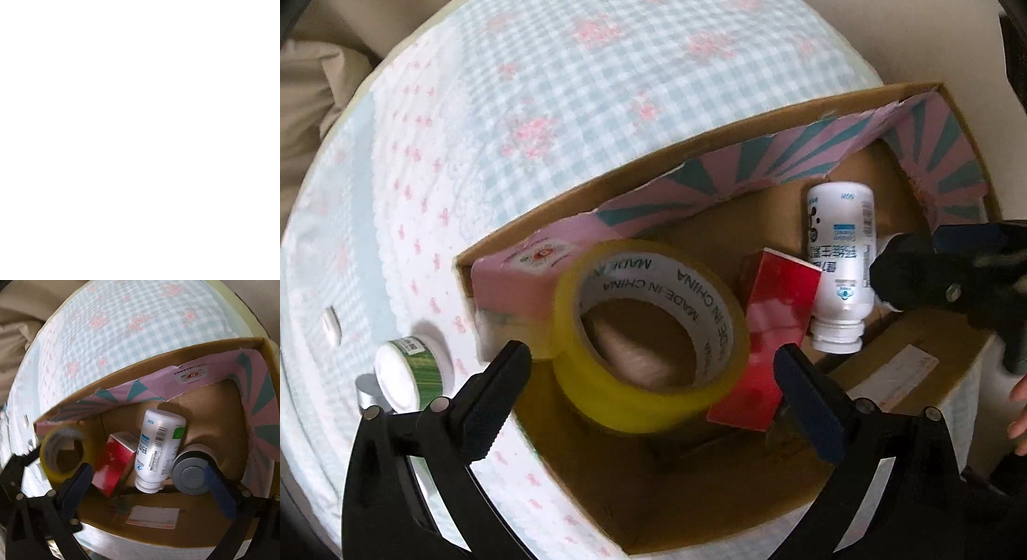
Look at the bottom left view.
deeper object, the white supplement bottle at [158, 448] vs the red carton at [115, 463] = the red carton
the surface at [257, 401]–the white supplement bottle at [158, 448] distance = 10.5 cm
3D dist the grey round-lidded container at [192, 475] to the red carton at [115, 463] = 9.9 cm
